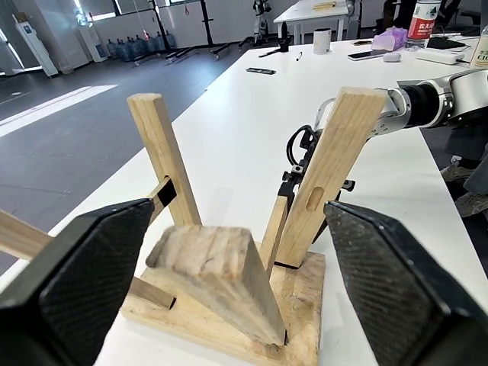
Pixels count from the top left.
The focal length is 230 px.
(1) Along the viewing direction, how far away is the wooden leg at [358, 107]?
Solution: 0.170 meters.
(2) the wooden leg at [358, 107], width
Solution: 0.033 meters.
